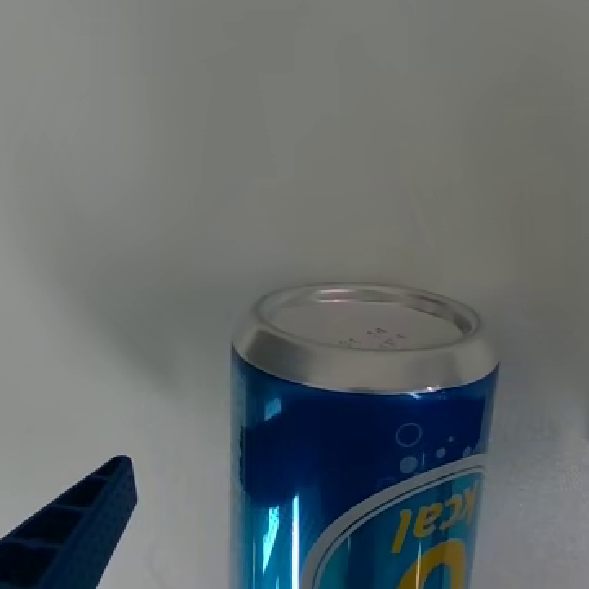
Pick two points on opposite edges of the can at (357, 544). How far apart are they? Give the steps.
True span ≈ 4.8 cm
Endpoints: (232, 543), (474, 545)
Span in pixels = √((474 - 232)² + (545 - 543)²) = 242 px
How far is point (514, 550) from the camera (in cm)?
16.2
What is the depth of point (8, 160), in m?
0.165
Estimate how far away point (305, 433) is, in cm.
10.7
